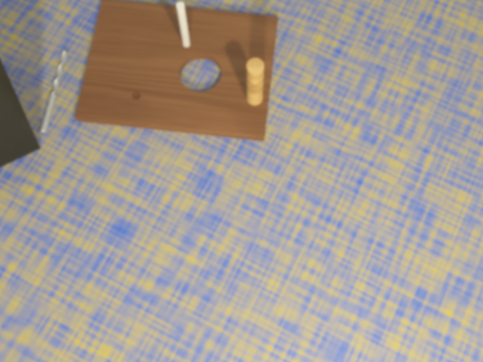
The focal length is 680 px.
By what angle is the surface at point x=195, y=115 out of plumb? 90°
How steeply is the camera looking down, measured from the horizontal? 72°
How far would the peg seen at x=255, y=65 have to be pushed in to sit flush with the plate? 6.6cm
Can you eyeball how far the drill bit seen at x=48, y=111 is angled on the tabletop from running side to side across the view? 81°
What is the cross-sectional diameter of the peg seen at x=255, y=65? 1.5cm
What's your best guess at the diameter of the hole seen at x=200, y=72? 4.0cm
